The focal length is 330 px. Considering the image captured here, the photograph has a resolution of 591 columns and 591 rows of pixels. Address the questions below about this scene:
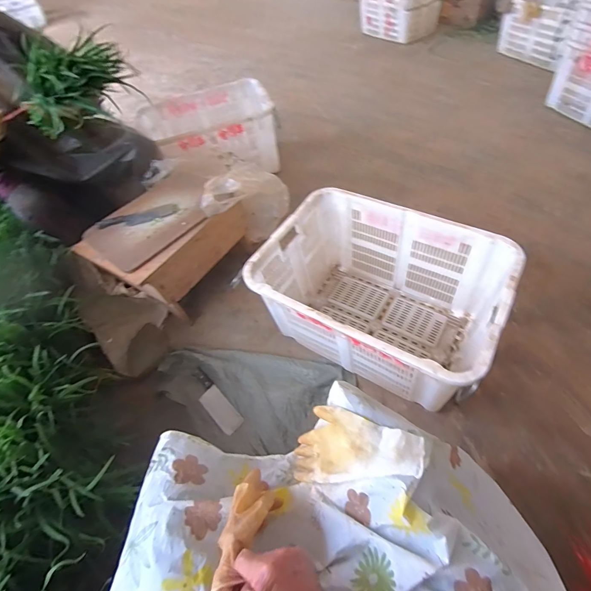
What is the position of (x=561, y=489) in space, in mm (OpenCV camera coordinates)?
(678, 490, 811)

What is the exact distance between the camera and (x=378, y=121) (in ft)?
6.45

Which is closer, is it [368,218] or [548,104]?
[368,218]

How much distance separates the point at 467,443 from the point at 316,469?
1.834 ft

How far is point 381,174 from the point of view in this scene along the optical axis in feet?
5.67

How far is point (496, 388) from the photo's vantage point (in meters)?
0.97

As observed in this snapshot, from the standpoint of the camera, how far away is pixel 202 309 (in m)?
1.33

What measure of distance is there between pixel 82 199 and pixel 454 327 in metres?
1.48

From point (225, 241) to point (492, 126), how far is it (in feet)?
5.46

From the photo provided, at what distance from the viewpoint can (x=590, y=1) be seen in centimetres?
138.5

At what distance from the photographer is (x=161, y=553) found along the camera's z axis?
512mm

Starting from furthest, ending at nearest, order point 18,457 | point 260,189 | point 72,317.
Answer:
point 260,189
point 72,317
point 18,457

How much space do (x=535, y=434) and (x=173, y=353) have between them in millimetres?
1159

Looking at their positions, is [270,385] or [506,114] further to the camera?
[506,114]

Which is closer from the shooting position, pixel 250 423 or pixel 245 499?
pixel 245 499

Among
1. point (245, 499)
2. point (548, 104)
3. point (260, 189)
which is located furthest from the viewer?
point (548, 104)

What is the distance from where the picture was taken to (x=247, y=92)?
175.7 cm

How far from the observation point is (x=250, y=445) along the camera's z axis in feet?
3.37

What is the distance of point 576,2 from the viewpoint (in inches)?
56.72

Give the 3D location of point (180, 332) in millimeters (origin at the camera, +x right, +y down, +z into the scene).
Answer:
(-416, 132, 1286)

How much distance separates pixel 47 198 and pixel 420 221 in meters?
1.25

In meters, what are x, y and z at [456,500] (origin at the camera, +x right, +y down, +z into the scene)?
(0.273, 0.342, 0.553)

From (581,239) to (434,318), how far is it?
74.0 cm
